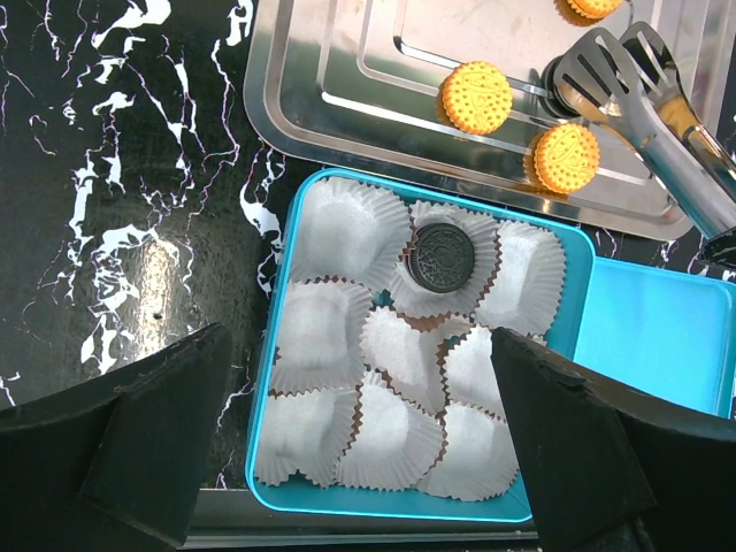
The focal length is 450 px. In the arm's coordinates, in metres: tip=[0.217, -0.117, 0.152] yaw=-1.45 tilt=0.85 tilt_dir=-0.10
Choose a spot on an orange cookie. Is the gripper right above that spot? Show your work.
Orange cookie: at (476, 92)
Where the gripper would land: (312, 301)
Gap right in the image ≈ 0.105 m
Gap up in the image ≈ 0.137 m
Image right, in the arm's axes = (cos(yaw), sin(yaw)) = (cos(-1.45), sin(-1.45)) = (0.121, -0.993)
Image up, in the arm's axes = (-sin(yaw), cos(yaw)) = (0.993, 0.121)
Move = gap right × image right + gap up × image up = 0.105 × (0.121, -0.993) + 0.137 × (0.993, 0.121) = (0.149, -0.088) m
Target = tip + move = (0.217, -0.117) + (0.149, -0.088) = (0.366, -0.205) m
Length of the move = √(0.149² + (-0.088)²) = 0.173 m
Lined up (within 0.02 m)? 0.173 ≥ 0.02, so no
